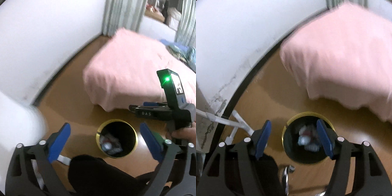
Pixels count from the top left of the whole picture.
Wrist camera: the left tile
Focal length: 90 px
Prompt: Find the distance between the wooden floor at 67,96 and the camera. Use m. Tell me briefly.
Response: The camera sees the wooden floor at 67,96 at a depth of 0.940 m.

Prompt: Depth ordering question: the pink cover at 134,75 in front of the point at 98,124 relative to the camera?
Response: Yes

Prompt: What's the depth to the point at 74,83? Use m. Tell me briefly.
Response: The camera sees the point at 74,83 at a depth of 1.061 m.

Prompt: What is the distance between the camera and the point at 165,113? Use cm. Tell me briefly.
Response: The camera is separated from the point at 165,113 by 14.2 cm.

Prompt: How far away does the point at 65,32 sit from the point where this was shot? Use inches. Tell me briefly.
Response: Measured from the camera, the point at 65,32 is 35.5 in away.

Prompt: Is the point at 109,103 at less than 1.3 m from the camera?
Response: Yes

